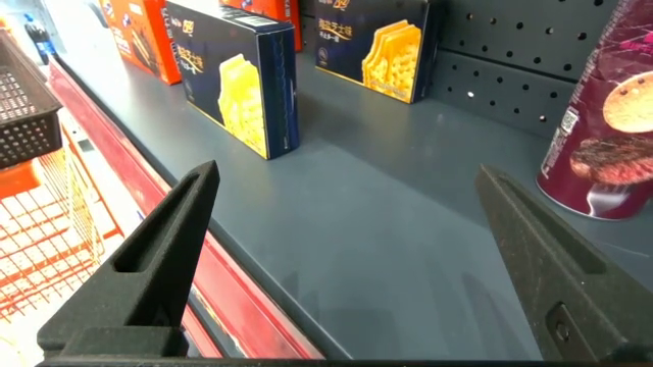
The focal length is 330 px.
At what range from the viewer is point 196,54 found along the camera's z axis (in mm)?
295

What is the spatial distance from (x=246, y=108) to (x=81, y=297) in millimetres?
220

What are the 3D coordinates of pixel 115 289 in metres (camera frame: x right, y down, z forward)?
(-0.044, 0.022, 0.070)

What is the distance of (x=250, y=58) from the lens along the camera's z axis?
9.25 inches

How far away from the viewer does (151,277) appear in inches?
2.87

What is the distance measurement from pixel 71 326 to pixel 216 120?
0.284 metres

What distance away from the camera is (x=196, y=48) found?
11.51 inches

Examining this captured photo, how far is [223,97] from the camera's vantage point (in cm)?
29.1

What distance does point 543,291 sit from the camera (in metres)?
0.085

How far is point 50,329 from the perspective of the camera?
61 millimetres

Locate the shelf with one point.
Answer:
(388, 234)

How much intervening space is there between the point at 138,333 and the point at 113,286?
0.63 inches

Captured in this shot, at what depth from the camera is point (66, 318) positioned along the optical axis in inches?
2.50

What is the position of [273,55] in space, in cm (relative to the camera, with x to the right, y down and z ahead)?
(-3.6, -9.1, 23.2)
